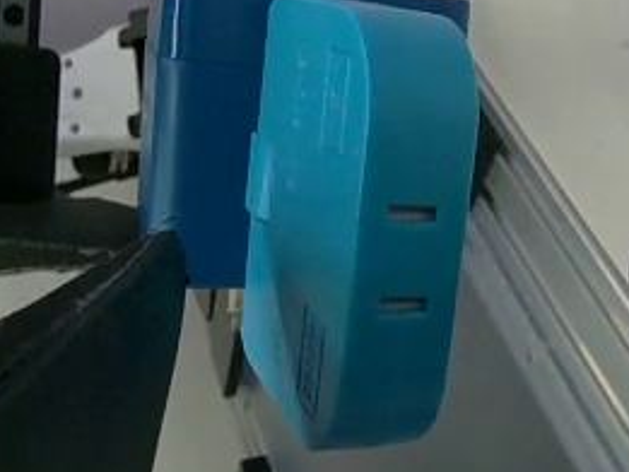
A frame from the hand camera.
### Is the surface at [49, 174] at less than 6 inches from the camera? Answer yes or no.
no

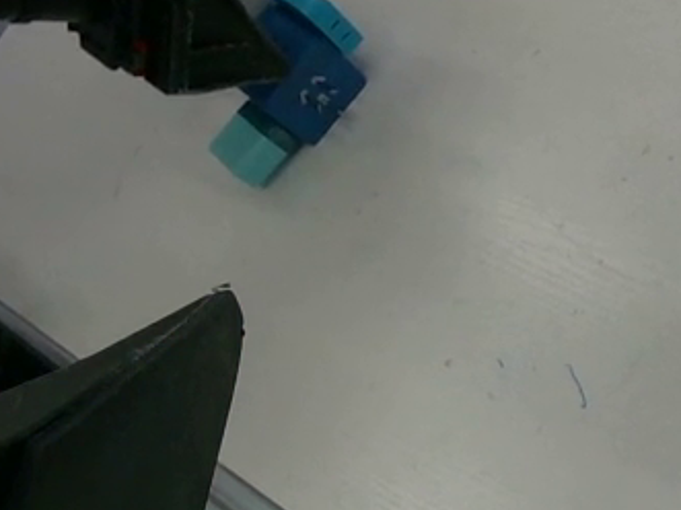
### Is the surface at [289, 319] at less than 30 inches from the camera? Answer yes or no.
yes

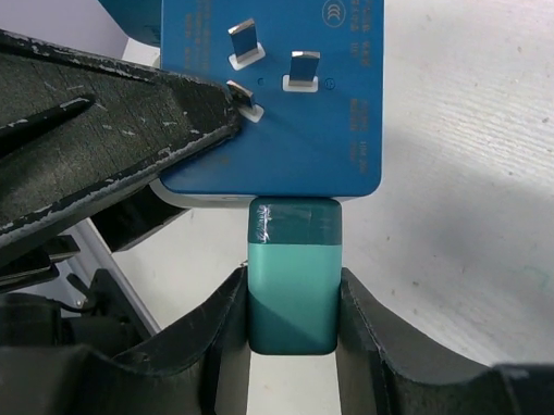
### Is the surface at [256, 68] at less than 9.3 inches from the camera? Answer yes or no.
yes

